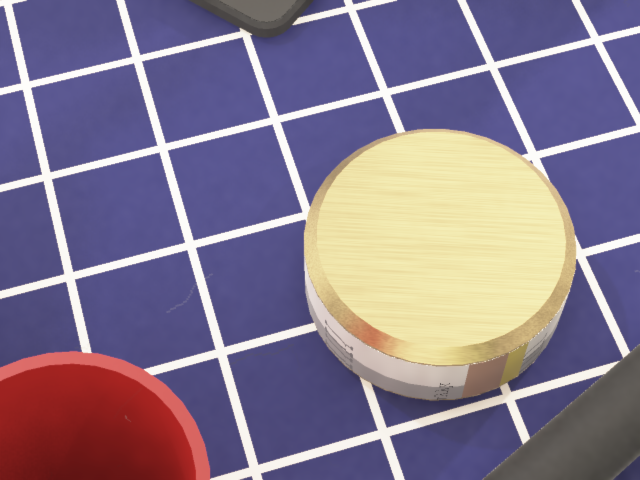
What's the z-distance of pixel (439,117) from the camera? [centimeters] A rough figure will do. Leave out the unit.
45

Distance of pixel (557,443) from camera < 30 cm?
no

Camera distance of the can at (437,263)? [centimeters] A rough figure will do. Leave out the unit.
38

